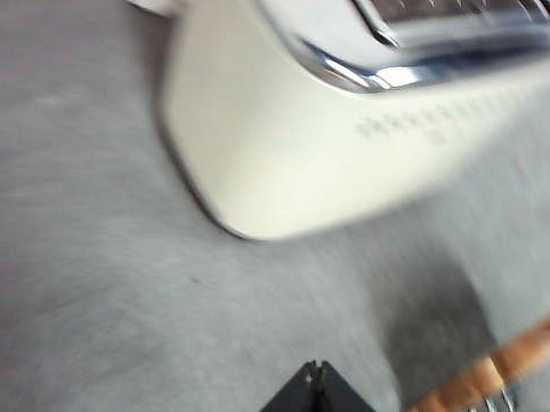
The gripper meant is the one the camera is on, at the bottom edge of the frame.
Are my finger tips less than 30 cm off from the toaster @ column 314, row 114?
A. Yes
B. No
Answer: A
